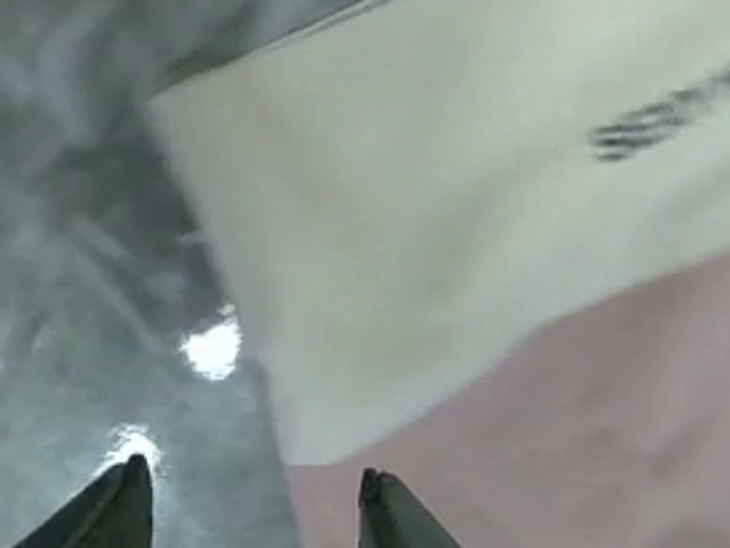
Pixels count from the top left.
(1) Tell me the distance from the viewpoint to the point at column 461, row 191.
A: 7.4 cm
B: 4.5 cm
C: 12.2 cm
D: 20.1 cm
Solution: D
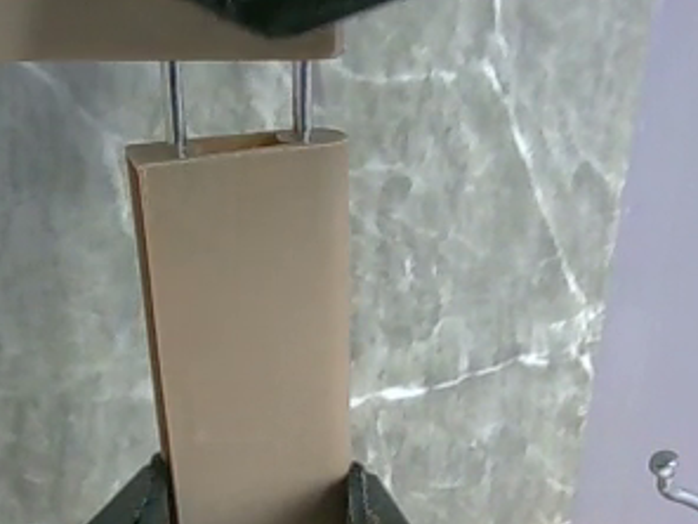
(2) Tell me the distance from the viewpoint to the point at column 140, row 357.
A: 28.0 cm
B: 84.4 cm
C: 48.7 cm
Solution: A
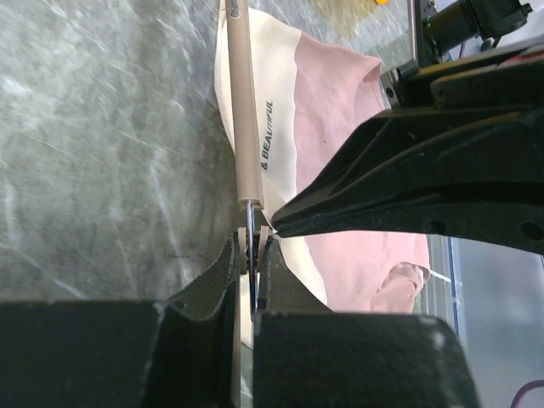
(3) Tell me the distance from the viewpoint to the point at column 161, row 26.
A: 65.2 cm
B: 22.0 cm
C: 37.9 cm
D: 12.8 cm
Solution: B
